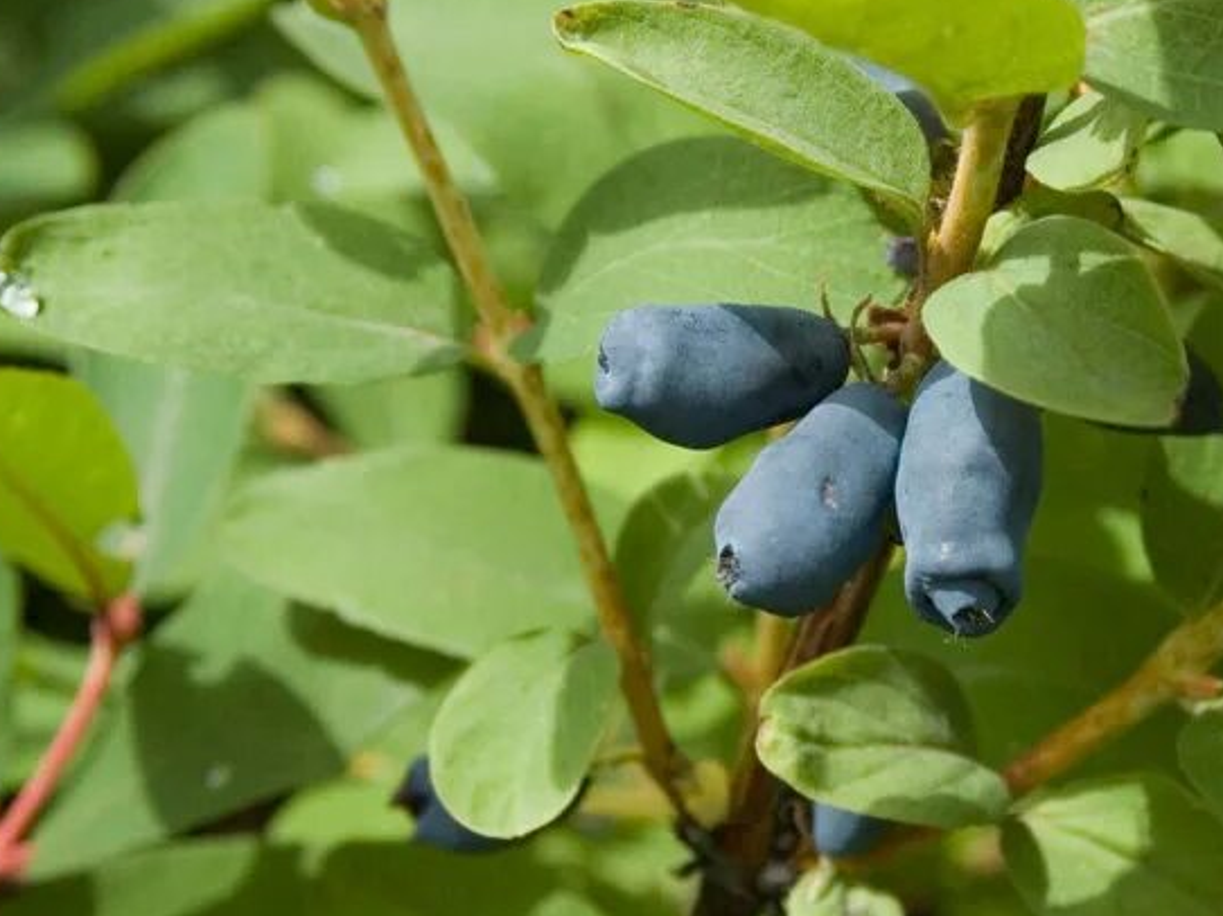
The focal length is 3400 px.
At what distance from the camera does the ripe blue fruit at (966,501) appear?
0.239 metres
How far into the scene is the cluster of berries, counting from the camera?
0.245 metres
Can you tell if the point at (1194,847) is closer to the camera than the point at (1050,274)? Reply YES or NO.
NO
Taking depth into account, what's the distance between the ripe blue fruit at (966,501) and the cluster of berries at (836,459)?
0.012 metres
